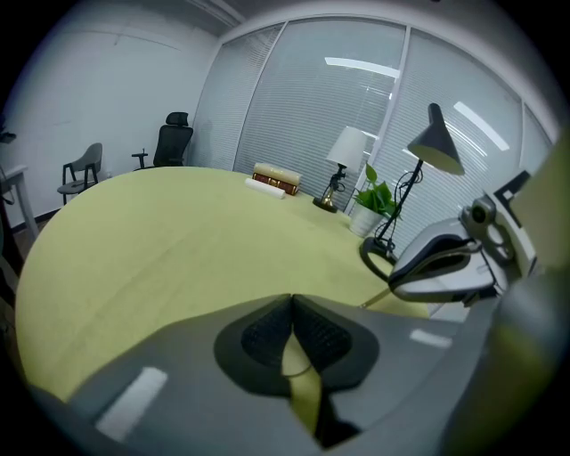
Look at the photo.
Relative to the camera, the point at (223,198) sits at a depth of 34.4 cm.
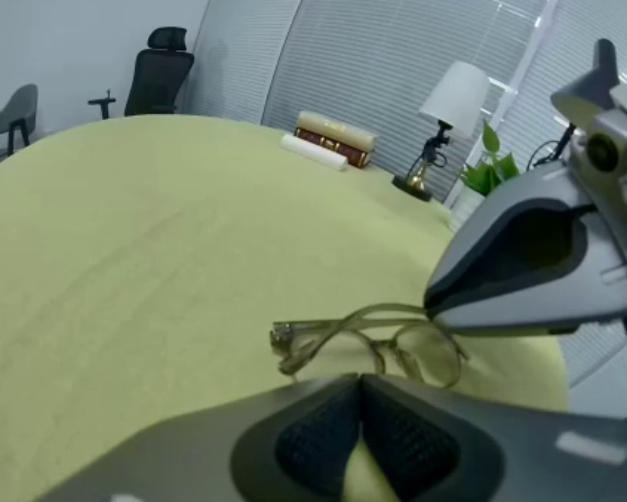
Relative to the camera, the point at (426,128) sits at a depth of 72.8 cm.
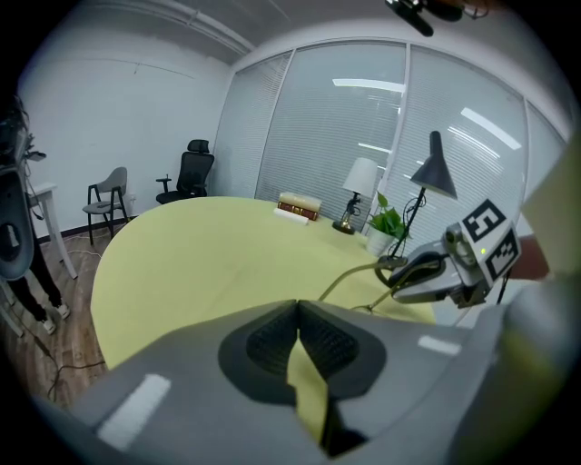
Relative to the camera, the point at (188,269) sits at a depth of 20.6 cm.
